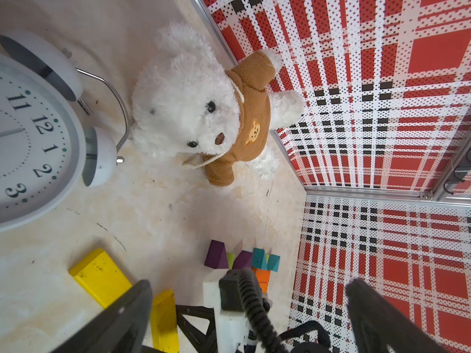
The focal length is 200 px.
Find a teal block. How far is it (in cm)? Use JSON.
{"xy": [274, 258], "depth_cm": 55.9}
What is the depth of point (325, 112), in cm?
53.2
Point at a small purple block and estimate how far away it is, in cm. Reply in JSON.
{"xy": [217, 258], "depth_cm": 34.1}
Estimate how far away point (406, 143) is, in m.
0.54
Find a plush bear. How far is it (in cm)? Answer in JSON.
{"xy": [207, 111], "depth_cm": 21.7}
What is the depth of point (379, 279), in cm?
70.7
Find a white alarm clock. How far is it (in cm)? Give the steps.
Pixel: (24, 147)
Opposite edges: (34, 35), (34, 218)
Apparent size = 218 − 35 = 183 px
True size ≈ 11.2 cm
Distance = focal length × true size ÷ apparent size = 200 × 11.2 ÷ 183 = 12.2 cm
